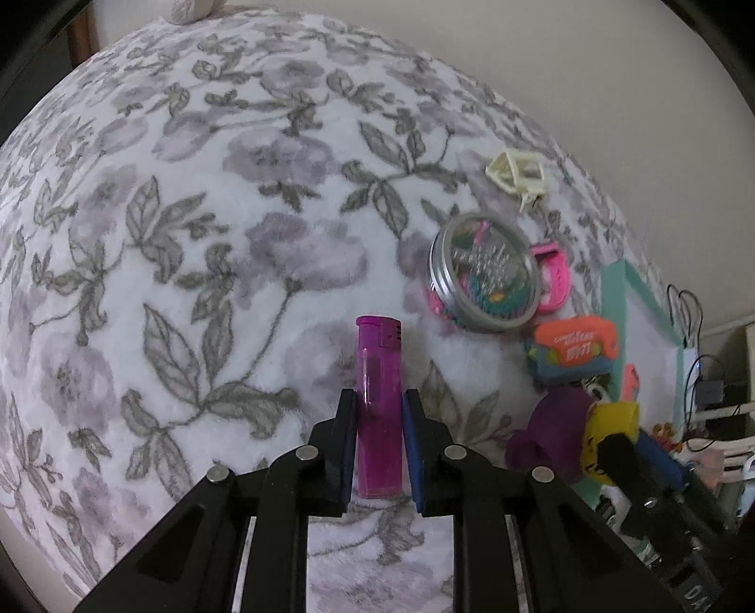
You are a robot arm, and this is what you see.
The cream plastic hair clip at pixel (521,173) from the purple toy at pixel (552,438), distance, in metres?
0.192 meters
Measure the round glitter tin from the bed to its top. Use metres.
0.030 meters
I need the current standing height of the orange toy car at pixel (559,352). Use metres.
0.040 meters
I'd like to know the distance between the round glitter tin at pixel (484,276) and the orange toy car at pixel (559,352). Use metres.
0.071 meters
